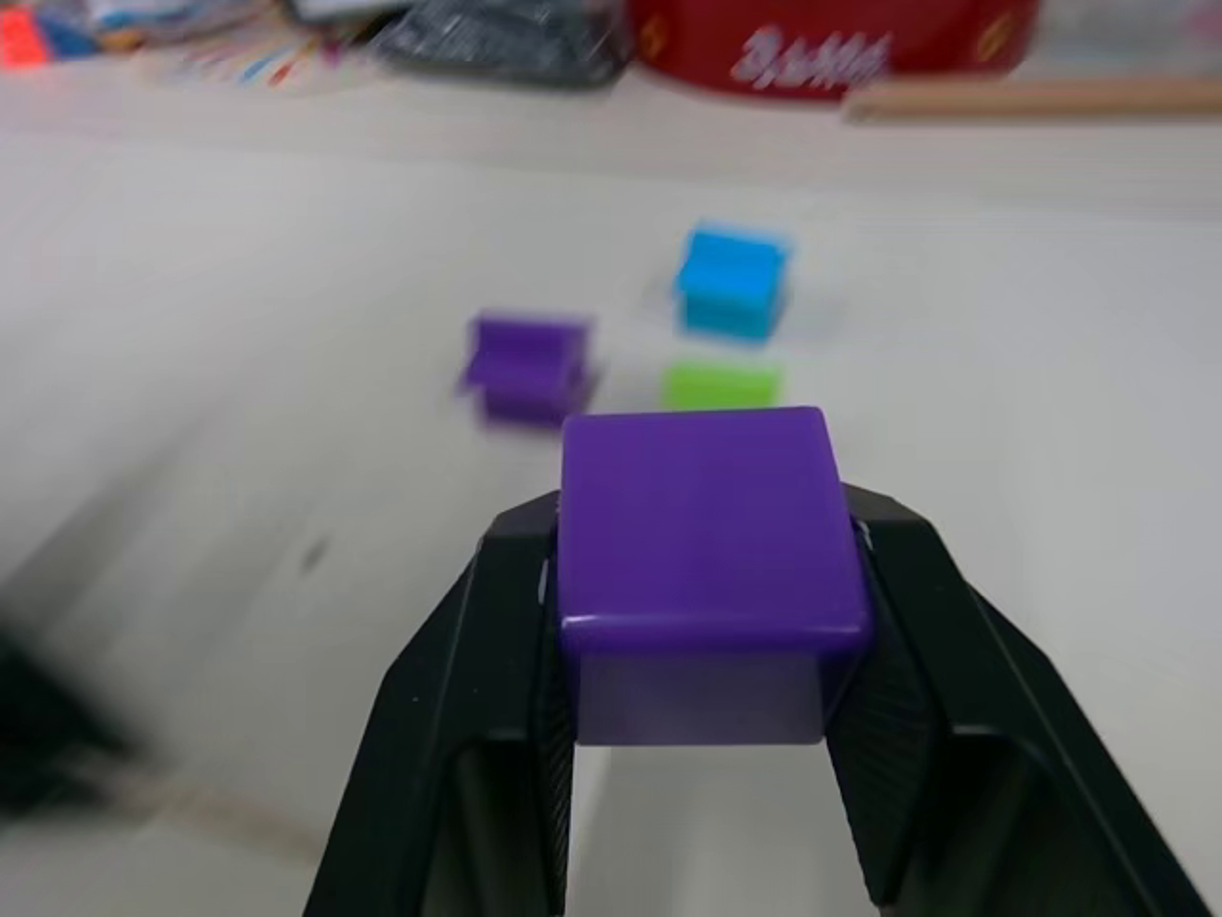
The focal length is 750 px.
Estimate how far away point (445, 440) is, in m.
0.224
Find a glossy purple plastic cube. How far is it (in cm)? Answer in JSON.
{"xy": [699, 574], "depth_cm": 7.1}
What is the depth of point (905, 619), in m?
0.063
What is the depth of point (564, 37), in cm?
43.0
